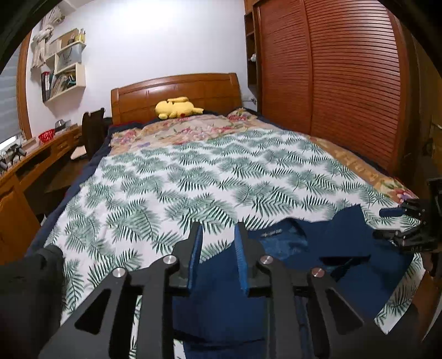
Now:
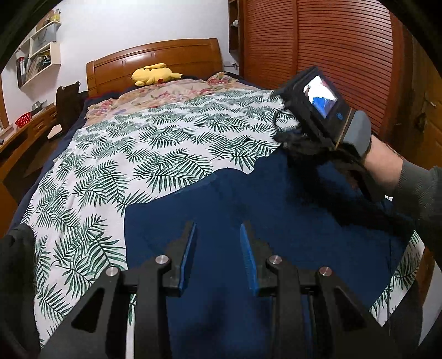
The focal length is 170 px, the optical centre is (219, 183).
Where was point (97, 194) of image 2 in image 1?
[132, 230]
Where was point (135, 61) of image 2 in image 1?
[158, 92]
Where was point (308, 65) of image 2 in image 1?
[322, 102]
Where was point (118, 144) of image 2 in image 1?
[147, 182]
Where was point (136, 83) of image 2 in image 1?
[159, 115]
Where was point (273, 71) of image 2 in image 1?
[290, 109]
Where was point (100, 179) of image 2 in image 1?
[133, 217]
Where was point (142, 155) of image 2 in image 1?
[172, 197]
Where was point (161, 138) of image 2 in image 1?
[188, 180]
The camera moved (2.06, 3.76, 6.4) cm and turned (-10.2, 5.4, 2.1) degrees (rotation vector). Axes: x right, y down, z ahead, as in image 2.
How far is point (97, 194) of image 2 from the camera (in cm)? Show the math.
In image 1: (132, 230)
Lens distortion: too large to triangulate
Depth ≈ 30.9 cm
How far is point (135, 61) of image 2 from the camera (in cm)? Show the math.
In image 1: (158, 92)
Lens distortion: too large to triangulate
Depth ≈ 121.6 cm
